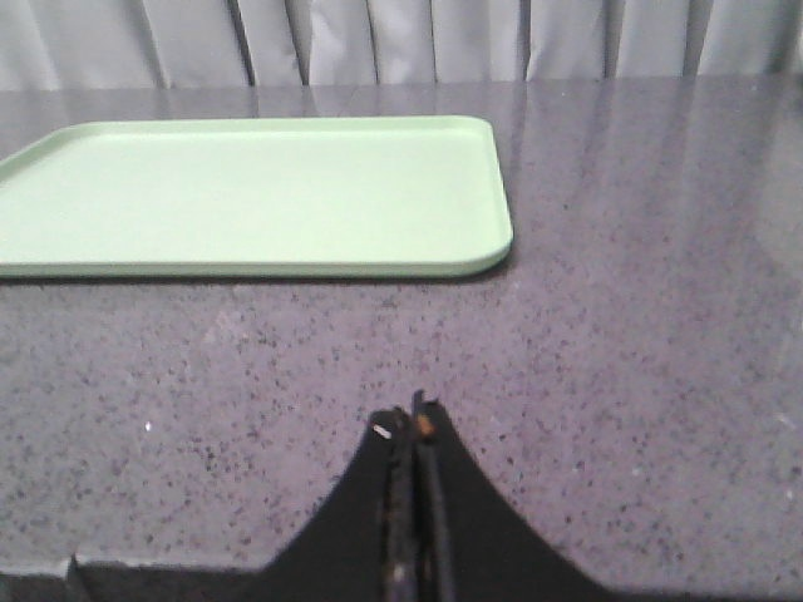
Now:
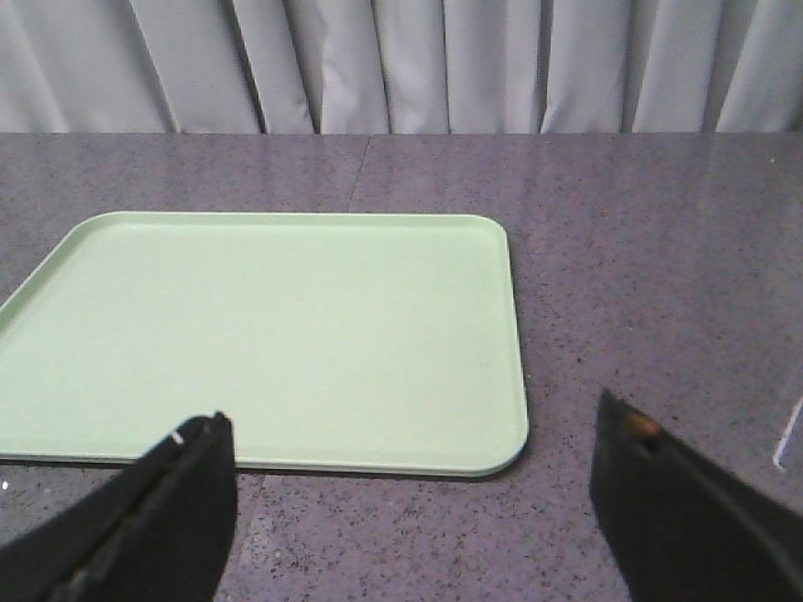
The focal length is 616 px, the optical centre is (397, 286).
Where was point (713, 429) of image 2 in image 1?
[707, 245]
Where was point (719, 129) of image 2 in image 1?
[701, 72]
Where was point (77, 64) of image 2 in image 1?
[71, 17]
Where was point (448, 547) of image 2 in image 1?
[427, 326]
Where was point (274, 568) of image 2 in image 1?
[239, 344]
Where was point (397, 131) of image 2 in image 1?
[384, 81]
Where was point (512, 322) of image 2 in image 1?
[497, 177]
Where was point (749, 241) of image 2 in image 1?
[735, 133]
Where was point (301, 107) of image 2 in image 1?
[290, 57]
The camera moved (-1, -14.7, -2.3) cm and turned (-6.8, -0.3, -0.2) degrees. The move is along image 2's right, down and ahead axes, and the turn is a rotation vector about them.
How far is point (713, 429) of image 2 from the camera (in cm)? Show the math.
In image 1: (707, 245)
Lens distortion: small
Without the rotation = (707, 245) rotated by (6.8, 0.3, 0.2) degrees = (716, 172)
Disparity in y = 172 − 429 = -257 px
Pixels from centre = 172 − 286 = -114 px
Depth = (focal length × move down − pixels from centre × move ahead) ÷ disparity = (616 × (-14.7) − (-114) × (-2.3)) ÷ (-257) = (-9055.2 − 262.2) ÷ (-257) = -9317.4 ÷ (-257) = 36.3 cm
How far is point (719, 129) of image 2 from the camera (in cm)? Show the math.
In image 1: (701, 72)
Lens distortion: small
Without the rotation = (701, 72) rotated by (6.8, 0.3, 0.2) degrees = (721, -13)
Disparity in y = -13 − 129 = -142 px
Pixels from centre = -13 − 286 = -299 px
Depth = (focal length × move down − pixels from centre × move ahead) ÷ disparity = (616 × (-14.7) − (-299) × (-2.3)) ÷ (-142) = (-9055.2 − 687.7) ÷ (-142) = -9742.9 ÷ (-142) = 68.6 cm
